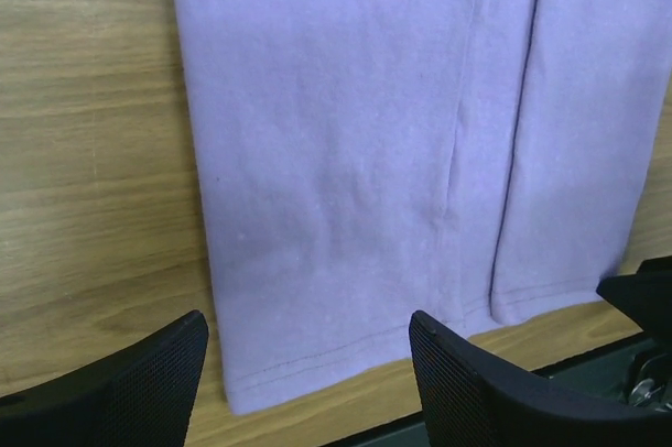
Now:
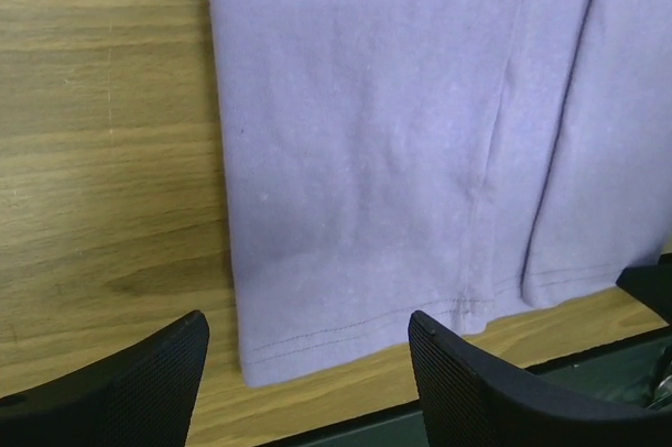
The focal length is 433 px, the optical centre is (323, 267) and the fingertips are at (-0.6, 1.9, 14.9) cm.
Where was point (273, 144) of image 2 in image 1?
[247, 189]
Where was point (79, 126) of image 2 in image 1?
[67, 181]
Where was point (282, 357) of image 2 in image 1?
[266, 385]
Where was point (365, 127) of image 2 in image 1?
[332, 168]
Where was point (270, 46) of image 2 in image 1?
[240, 104]
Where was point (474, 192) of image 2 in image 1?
[437, 221]
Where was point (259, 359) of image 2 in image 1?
[243, 388]
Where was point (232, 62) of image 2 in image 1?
[206, 119]
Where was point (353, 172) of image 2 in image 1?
[323, 209]
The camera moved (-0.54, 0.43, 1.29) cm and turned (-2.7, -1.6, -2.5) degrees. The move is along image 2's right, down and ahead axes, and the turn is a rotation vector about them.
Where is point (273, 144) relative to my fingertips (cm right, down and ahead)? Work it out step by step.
In image 1: (247, 189)
Lens distortion: small
Without the rotation = (247, 189) rotated by (2.7, 1.6, 2.5) degrees = (263, 165)
Parallax in y = 165 − 144 = 21 px
Pixels from centre = 165 − 267 = -102 px
Depth = (focal length × move down − pixels from centre × move ahead) / parallax = (433 × 0.43 − (-102) × 1.29) / 21 = (186.19 − (-131.58)) / 21 = 317.77 / 21 = 15.1 cm
Right of the camera = (x − centre x) × depth / focal length = (273 − 323) × 15.1 / 433 = -1.7 cm
Down from the camera = (y − centre y) × depth / focal length = (144 − 267) × 15.1 / 433 = -4.3 cm
Offset = (right, down, depth) − fingertips = (-1.7, -4.3, 15.1) − (-0.6, 1.9, 14.9) = (-1.1, -6.2, 0.2) cm
Between the fingers? no
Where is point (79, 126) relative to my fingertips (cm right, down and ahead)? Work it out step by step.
In image 1: (67, 181)
Lens distortion: small
Without the rotation = (67, 181) rotated by (2.7, 1.6, 2.5) degrees = (85, 150)
Parallax in y = 150 − 126 = 24 px
Pixels from centre = 150 − 267 = -117 px
Depth = (focal length × move down − pixels from centre × move ahead) / parallax = (433 × 0.43 − (-117) × 1.29) / 24 = (186.19 − (-150.93)) / 24 = 337.12 / 24 = 14.0 cm
Right of the camera = (x − centre x) × depth / focal length = (79 − 323) × 14.0 / 433 = -7.9 cm
Down from the camera = (y − centre y) × depth / focal length = (126 − 267) × 14.0 / 433 = -4.6 cm
Offset = (right, down, depth) − fingertips = (-7.9, -4.6, 14.0) − (-0.6, 1.9, 14.9) = (-7.3, -6.5, -0.9) cm
Between the fingers? no
